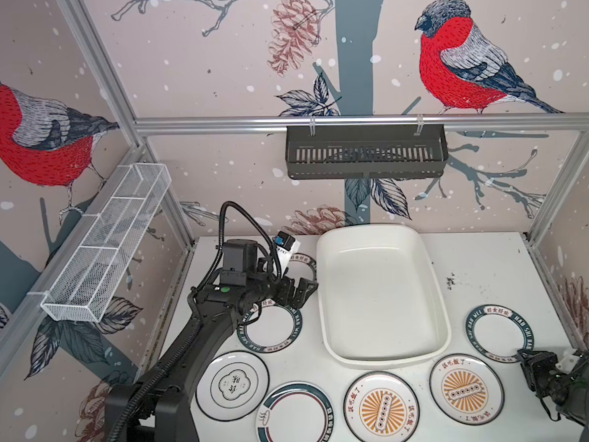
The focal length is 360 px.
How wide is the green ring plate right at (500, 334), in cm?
17.6
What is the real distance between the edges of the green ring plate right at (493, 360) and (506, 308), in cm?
16.7
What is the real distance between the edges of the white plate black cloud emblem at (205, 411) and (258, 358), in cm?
17.1
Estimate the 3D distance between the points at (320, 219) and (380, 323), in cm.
42.6
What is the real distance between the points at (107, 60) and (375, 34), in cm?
61.3
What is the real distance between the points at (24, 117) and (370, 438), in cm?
93.4
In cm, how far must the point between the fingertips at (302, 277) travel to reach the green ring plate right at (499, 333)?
56.3
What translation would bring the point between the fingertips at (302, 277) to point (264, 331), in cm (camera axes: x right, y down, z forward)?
-12.0, 15.2, 14.5
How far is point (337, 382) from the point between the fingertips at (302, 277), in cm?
28.0
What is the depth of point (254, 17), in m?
0.798
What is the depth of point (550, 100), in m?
0.915
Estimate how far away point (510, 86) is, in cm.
90.8
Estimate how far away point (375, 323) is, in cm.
101.4
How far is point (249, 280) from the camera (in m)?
0.703
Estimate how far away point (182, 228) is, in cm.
121.4
